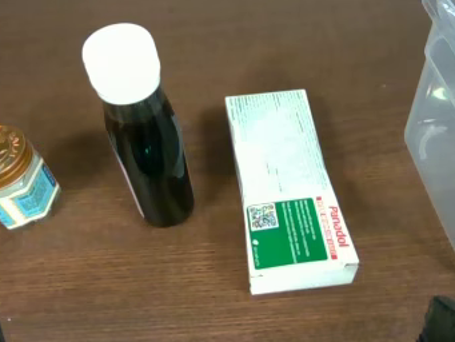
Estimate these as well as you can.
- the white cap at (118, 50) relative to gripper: Left 0.039 m; up 0.038 m; forward 0.108 m.
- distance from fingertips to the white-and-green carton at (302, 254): 0.114 m.
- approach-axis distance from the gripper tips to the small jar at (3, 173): 0.128 m.
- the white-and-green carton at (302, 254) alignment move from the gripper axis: Right 0.040 m; down 0.052 m.
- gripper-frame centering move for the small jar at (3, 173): Left 0.110 m; down 0.028 m.
